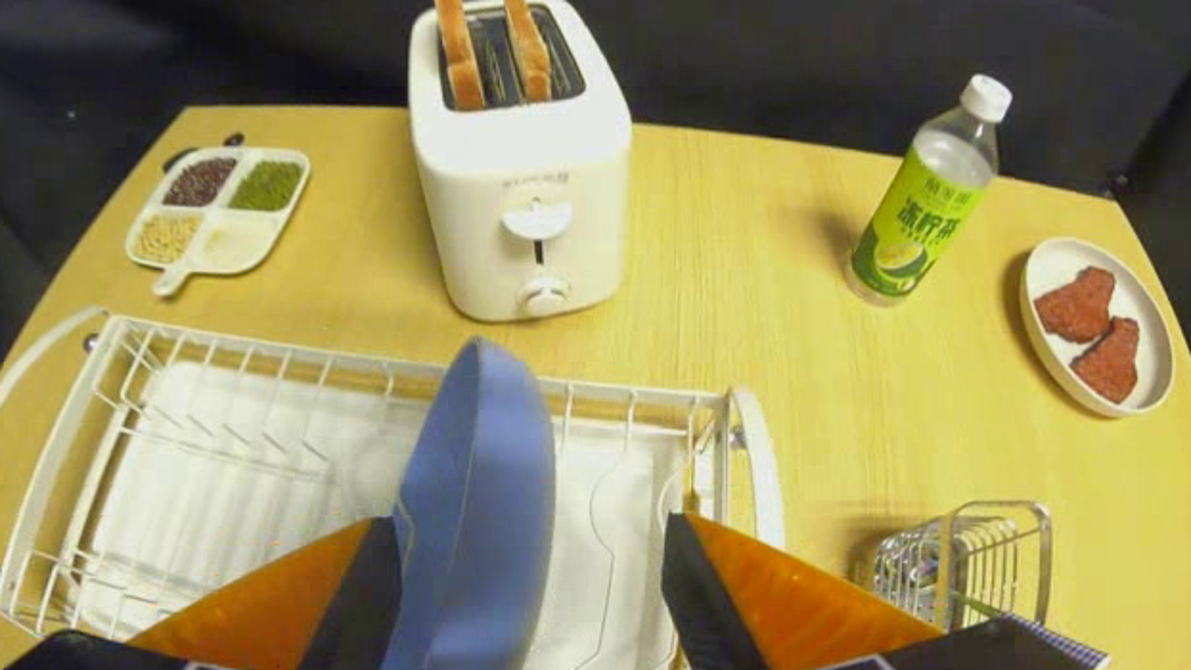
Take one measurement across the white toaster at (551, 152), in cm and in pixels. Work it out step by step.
Physical size ≈ 10.9 cm
Edge pixels: (417, 168), (629, 144)
Size in pixels = √((629 − 417)² + (168 − 144)²) = 213 px
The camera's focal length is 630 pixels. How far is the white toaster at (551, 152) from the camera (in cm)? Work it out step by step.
Depth = focal length × physical size / size in pixels = 630 × 10.9 / 213 = 32.2 cm
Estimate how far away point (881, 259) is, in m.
0.398
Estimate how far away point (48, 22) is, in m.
0.513
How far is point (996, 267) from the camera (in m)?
0.441
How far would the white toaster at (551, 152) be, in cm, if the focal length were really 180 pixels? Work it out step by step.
Depth = focal length × physical size / size in pixels = 180 × 10.9 / 213 = 9.2 cm
